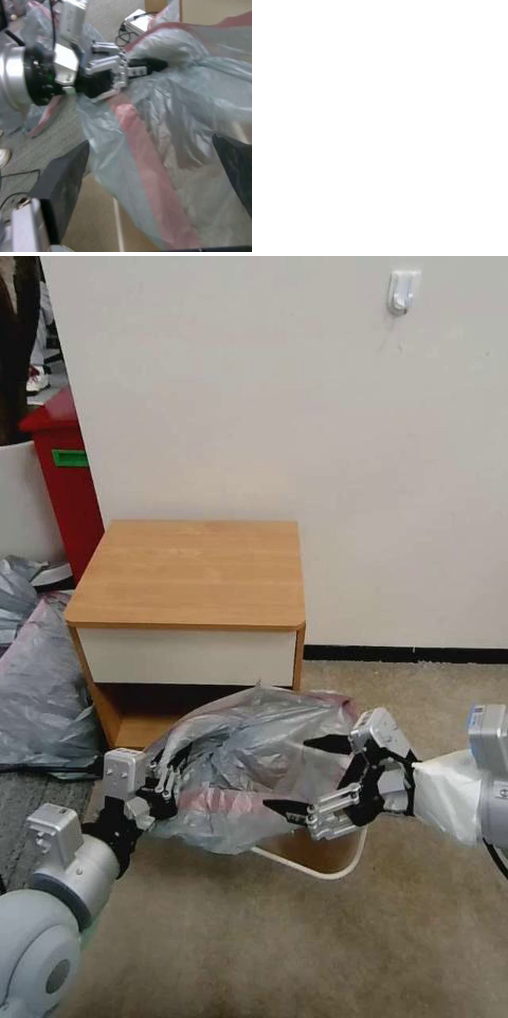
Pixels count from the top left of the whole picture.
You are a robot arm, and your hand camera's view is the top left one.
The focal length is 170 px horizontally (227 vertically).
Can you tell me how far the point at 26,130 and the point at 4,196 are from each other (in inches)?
10.74

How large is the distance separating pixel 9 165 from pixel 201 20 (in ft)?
3.240

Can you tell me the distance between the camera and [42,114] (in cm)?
96.9

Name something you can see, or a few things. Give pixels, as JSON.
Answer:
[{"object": "garbage bag", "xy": [214, 98]}]

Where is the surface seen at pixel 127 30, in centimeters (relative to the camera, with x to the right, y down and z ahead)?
(1.4, -51.2, 122.7)

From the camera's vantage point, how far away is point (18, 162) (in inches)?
35.21

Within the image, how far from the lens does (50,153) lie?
0.855 meters

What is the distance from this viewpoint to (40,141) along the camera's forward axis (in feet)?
3.003

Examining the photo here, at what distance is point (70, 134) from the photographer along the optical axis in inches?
34.36

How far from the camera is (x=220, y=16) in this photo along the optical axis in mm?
383

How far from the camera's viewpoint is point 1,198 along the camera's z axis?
0.812 metres

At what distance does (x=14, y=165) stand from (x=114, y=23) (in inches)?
39.53

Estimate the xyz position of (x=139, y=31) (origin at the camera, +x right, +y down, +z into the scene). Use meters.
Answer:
(0.092, -0.472, 1.135)

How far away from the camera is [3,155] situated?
92.7 cm
